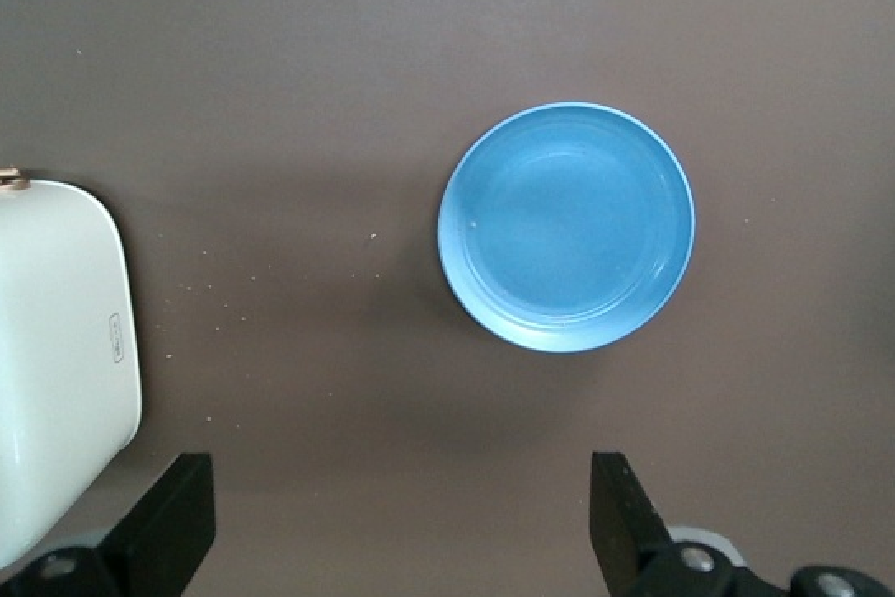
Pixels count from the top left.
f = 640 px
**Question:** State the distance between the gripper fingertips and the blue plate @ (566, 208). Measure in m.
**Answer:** 0.367 meters

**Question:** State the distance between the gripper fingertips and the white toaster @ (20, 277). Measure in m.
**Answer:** 0.323 meters

